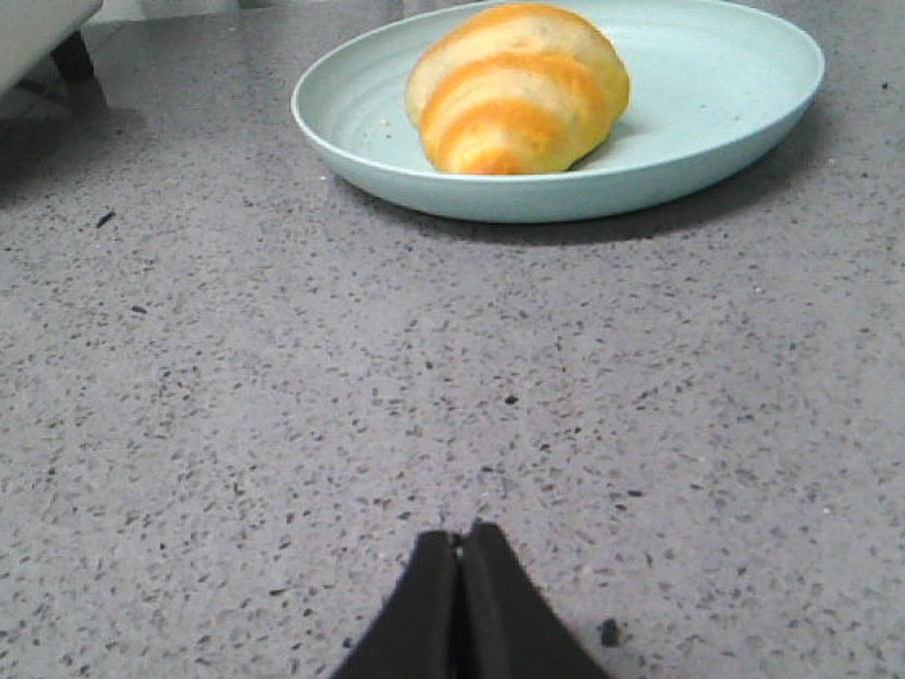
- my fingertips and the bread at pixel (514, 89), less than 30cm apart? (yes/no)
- Yes.
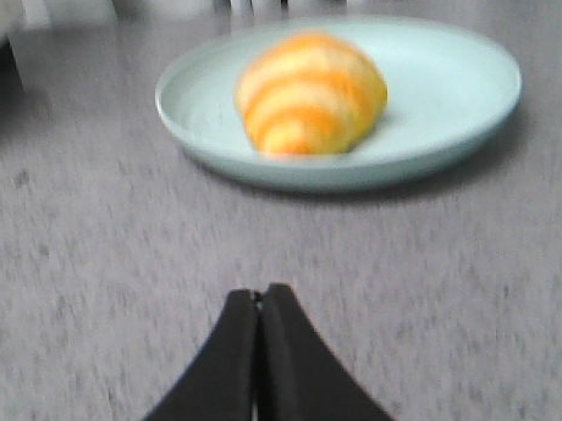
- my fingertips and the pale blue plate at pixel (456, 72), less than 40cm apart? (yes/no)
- Yes.
